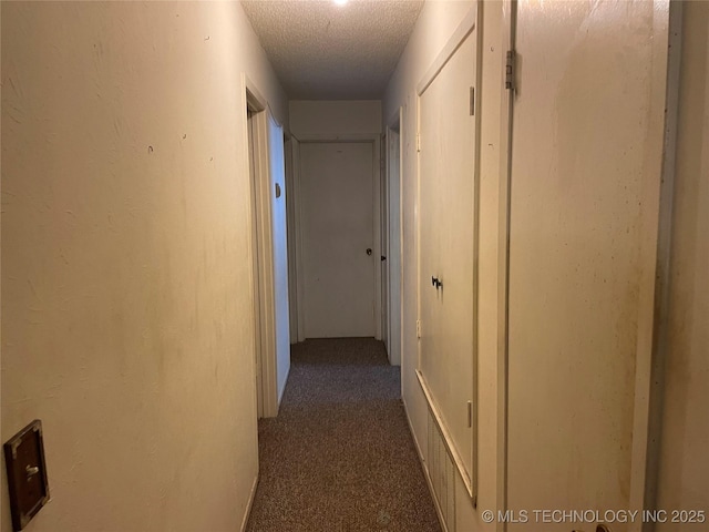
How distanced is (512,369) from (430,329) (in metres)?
1.12

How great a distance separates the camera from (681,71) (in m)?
0.58

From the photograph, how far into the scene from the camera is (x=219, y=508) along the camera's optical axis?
1.64m

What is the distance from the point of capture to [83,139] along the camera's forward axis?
0.77 metres

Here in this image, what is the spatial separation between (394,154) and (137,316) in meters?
3.19

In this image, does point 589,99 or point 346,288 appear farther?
point 346,288

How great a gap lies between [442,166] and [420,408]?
1.36m

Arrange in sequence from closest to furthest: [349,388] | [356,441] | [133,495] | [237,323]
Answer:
[133,495]
[237,323]
[356,441]
[349,388]

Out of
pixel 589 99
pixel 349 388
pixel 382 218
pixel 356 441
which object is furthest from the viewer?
pixel 382 218

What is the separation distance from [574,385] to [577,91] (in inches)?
20.5

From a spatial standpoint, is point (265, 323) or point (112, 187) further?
point (265, 323)

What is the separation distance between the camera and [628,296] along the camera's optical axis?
2.26 feet

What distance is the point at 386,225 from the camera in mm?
4289

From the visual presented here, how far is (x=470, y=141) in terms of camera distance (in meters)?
1.51

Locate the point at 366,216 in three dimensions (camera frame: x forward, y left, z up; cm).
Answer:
(488, -12, 51)

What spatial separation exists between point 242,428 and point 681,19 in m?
2.01

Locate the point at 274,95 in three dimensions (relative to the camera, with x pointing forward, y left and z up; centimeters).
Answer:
(337, 57, 121)

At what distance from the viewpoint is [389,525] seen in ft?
6.86

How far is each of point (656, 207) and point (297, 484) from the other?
7.47 feet

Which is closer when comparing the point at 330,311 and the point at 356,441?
the point at 356,441

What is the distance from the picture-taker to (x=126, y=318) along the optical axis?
0.92 meters

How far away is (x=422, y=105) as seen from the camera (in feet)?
7.64

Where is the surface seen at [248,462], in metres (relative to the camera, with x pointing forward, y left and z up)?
(2.20, 0.49, -0.91)
